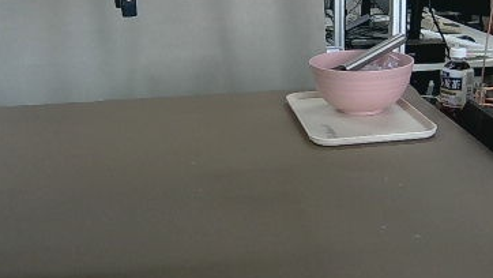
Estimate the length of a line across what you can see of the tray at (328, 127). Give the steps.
True size ~ 23.3 cm
Opposite edges: (297, 118), (426, 118)
Size in the image = 426 - 297 = 129 px
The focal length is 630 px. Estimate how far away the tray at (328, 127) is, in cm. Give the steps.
Distance = focal length * true size / size in the image = 630 * 23.3 / 129 = 113.8 cm
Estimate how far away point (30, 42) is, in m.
1.872
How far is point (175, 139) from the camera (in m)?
1.083
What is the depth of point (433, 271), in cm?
65.2
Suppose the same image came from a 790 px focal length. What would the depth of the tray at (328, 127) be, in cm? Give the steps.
Distance = focal length * true size / size in the image = 790 * 23.3 / 129 = 142.7 cm
